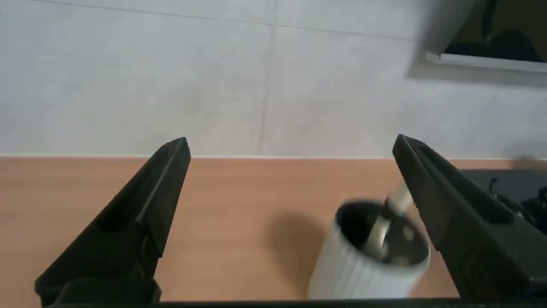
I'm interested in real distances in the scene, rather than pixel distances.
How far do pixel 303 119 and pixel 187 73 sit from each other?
37.9 centimetres

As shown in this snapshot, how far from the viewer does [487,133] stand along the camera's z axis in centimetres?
112.6

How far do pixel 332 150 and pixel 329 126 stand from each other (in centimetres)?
10.5

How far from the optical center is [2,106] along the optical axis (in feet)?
2.28

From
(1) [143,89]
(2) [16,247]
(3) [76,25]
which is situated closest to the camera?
(2) [16,247]

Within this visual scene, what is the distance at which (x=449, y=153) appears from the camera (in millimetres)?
1129

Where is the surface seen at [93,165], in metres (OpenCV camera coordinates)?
(-0.479, 0.024, 0.734)

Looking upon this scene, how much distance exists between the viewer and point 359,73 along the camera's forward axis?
33.14 inches

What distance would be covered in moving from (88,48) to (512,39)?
1.13 metres

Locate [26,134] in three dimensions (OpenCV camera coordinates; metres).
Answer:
(-0.673, -0.060, 0.745)

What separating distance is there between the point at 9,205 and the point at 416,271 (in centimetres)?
78.8

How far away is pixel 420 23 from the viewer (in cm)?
78.9

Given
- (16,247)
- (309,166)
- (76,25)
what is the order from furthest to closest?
(309,166)
(76,25)
(16,247)

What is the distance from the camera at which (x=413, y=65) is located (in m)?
0.86

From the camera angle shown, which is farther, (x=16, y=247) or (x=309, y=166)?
(x=309, y=166)

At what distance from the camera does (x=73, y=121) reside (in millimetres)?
751

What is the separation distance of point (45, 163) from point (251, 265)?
60.4cm

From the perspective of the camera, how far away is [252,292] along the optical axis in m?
0.51

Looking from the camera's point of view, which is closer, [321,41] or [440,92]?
[321,41]

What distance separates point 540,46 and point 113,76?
1.21 metres

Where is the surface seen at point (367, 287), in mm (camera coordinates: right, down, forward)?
(140, 191, 402)

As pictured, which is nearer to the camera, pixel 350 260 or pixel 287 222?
pixel 350 260

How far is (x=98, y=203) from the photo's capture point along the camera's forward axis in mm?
629
